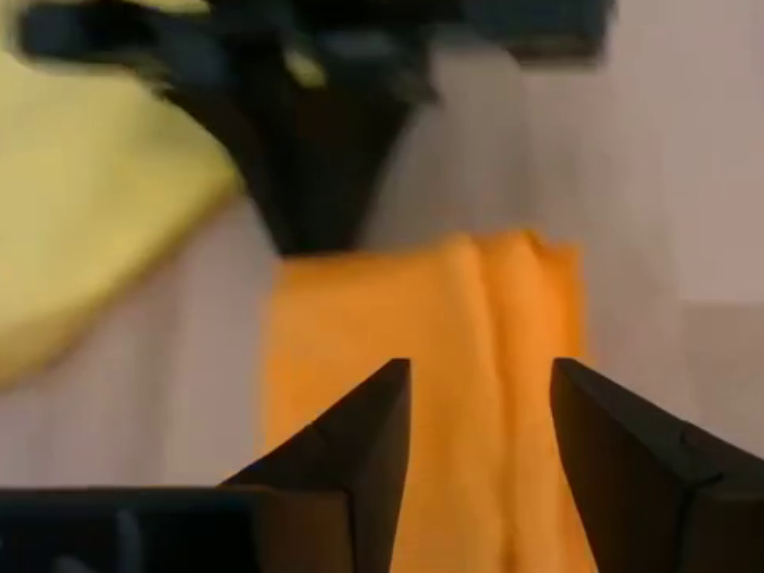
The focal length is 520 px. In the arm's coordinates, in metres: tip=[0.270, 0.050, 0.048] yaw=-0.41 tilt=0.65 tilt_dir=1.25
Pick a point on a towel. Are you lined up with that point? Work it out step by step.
Towel: pixel (430, 366)
Where the gripper would land if it went straight down: (486, 400)
Error right in the image ≈ -0.018 m
Error up in the image ≈ 0.011 m
Image right, in the arm's axes = (cos(yaw), sin(yaw)) = (cos(-0.41), sin(-0.41)) = (0.917, -0.399)
Image up, in the arm's axes = (-sin(yaw), cos(yaw)) = (0.399, 0.917)
Move = error right * image right + error up * image up = -0.018 * (0.917, -0.399) + 0.011 * (0.399, 0.917) = (-0.012, 0.017) m
New position = tip + move = (0.270, 0.050) + (-0.012, 0.017) = (0.258, 0.067) m
Length of the move = sqrt((-0.012)^2 + 0.017^2) = 0.021 m
Lined up (within 0.02 m)? 0.021 >= 0.02, so no
